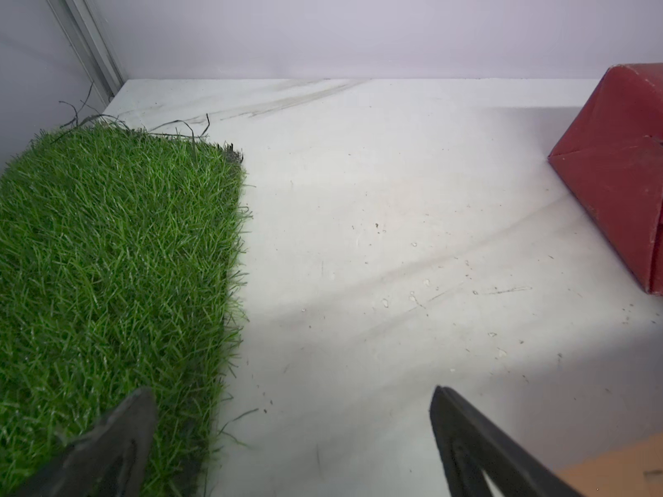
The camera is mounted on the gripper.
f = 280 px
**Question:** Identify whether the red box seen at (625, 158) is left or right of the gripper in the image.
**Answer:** right

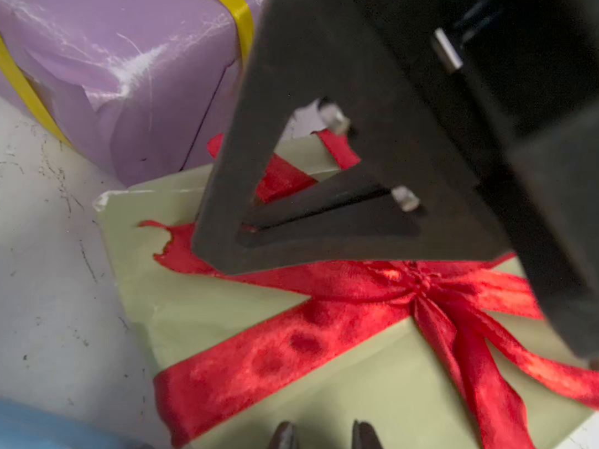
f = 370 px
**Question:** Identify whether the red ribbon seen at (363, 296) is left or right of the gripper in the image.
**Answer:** right

